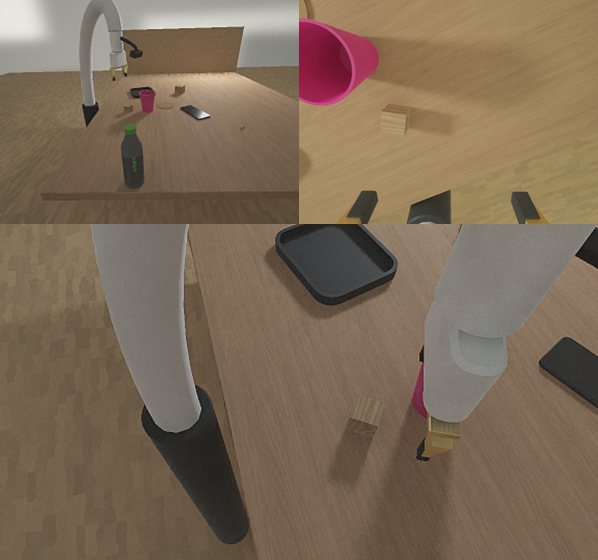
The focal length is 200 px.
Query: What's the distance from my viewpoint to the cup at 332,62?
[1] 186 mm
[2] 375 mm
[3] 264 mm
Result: [3]
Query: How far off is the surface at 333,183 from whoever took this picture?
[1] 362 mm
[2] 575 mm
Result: [1]
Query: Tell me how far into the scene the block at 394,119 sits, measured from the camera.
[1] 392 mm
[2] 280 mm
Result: [2]
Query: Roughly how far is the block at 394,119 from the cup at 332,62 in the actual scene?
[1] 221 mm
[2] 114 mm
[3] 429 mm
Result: [2]
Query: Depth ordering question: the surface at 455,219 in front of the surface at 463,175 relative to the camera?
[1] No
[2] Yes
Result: [1]
